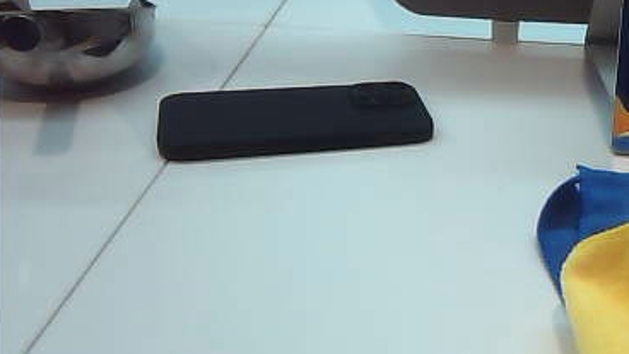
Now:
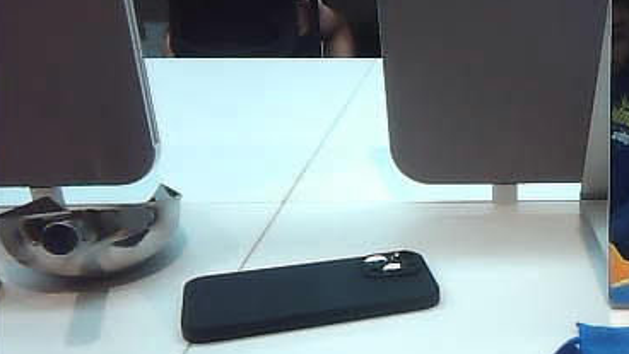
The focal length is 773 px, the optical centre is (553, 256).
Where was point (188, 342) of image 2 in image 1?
[165, 160]
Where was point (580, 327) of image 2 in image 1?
[580, 169]
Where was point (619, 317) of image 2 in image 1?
[622, 163]
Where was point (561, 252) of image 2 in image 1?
[563, 96]
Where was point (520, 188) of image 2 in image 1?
[521, 28]
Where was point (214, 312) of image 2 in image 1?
[193, 130]
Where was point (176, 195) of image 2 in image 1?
[151, 7]
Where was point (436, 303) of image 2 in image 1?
[430, 138]
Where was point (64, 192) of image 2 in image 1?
out of view
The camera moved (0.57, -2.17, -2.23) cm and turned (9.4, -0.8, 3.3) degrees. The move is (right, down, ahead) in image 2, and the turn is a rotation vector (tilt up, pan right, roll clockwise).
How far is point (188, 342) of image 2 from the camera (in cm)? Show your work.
In image 1: (165, 160)
Lens distortion: small
With the camera's turn undone = (165, 160) rotated by (-9.4, 0.8, -3.3) degrees = (179, 309)
Parallax in y = 309 - 342 = -33 px
Pixels from centre = 309 - 256 = 53 px
Depth = (focal length * move down - pixels from centre * move ahead) / parallax = (773 * (-2.17) - 53 * (-2.23)) / (-33) = (-1677.41 - (-118.19)) / (-33) = -1559.22 / (-33) = 47.2 cm
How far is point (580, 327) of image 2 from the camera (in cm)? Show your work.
In image 1: (580, 169)
Lens distortion: small
With the camera's turn undone = (580, 169) rotated by (-9.4, 0.8, -3.3) degrees = (589, 294)
Parallax in y = 294 - 327 = -33 px
Pixels from centre = 294 - 256 = 38 px
Depth = (focal length * move down - pixels from centre * move ahead) / parallax = (773 * (-2.17) - 38 * (-2.23)) / (-33) = (-1677.41 - (-84.74)) / (-33) = -1592.67 / (-33) = 48.3 cm
